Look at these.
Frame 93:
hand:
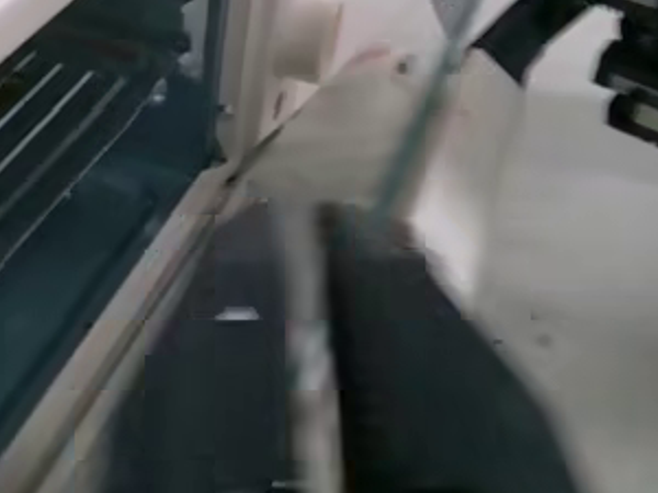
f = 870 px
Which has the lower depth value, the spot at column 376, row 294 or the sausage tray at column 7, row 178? spot at column 376, row 294
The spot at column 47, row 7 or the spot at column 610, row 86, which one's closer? spot at column 47, row 7
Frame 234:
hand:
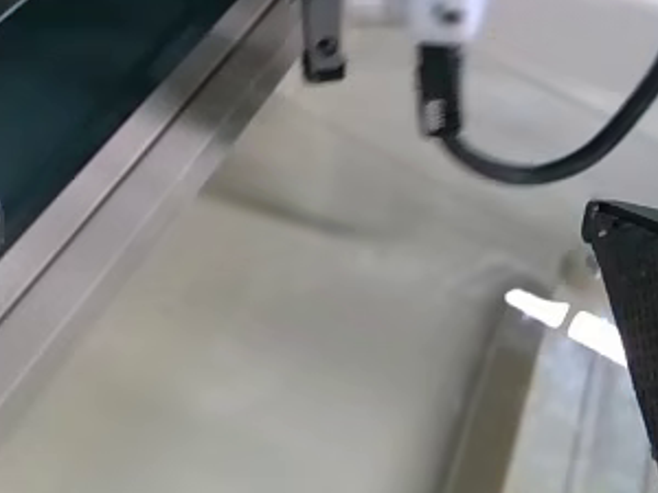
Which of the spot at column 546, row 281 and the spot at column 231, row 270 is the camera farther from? spot at column 546, row 281
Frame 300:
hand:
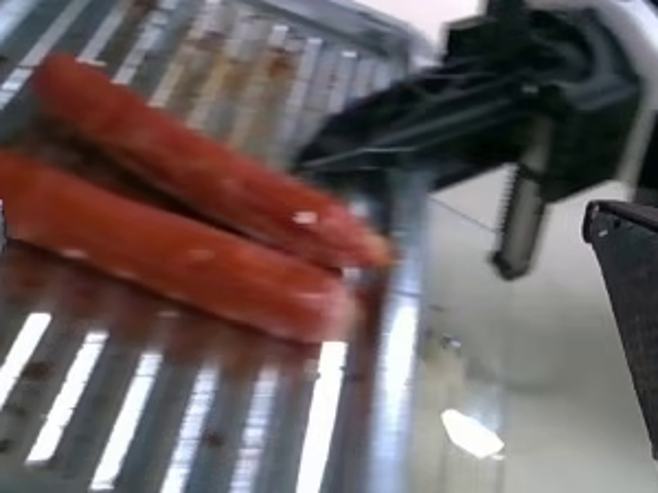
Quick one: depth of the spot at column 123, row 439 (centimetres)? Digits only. 18.3
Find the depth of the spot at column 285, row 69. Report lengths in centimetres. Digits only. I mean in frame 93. 35.0
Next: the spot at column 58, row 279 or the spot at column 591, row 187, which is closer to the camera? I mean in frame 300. spot at column 58, row 279
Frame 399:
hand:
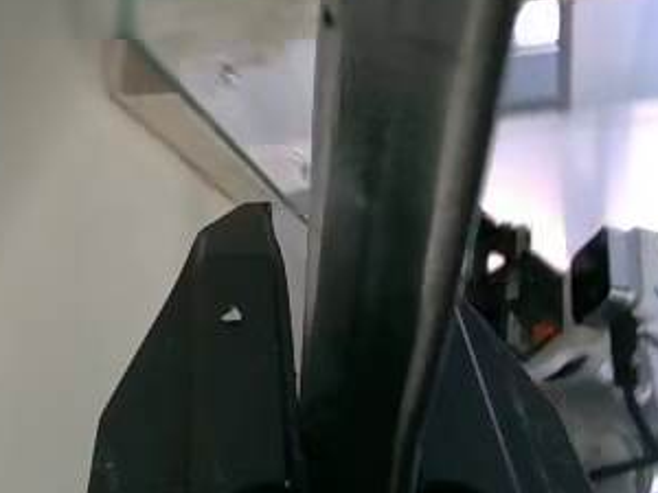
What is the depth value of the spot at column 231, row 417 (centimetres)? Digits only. 6.6
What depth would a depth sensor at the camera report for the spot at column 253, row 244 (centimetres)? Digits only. 8.3
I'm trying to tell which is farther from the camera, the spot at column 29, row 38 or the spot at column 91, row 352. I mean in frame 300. spot at column 29, row 38
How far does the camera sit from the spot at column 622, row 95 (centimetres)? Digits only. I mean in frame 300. 25.3
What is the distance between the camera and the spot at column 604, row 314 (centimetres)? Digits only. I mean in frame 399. 38.7
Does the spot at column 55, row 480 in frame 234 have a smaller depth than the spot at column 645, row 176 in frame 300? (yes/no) yes
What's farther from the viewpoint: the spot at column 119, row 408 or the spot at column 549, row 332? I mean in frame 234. spot at column 549, row 332
